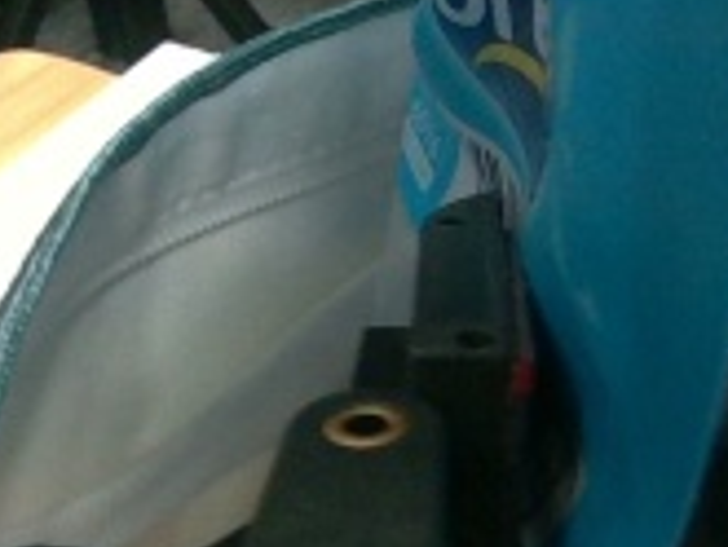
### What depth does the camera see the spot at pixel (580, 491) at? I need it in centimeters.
8.2cm.

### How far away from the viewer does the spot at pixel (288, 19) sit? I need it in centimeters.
138.9cm.

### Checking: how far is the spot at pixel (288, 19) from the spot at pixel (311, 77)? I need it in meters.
1.290m.

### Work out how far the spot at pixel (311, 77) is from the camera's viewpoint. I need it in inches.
5.8in.

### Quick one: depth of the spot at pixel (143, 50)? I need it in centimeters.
146.0cm.

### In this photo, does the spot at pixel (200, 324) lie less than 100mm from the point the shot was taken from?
No.

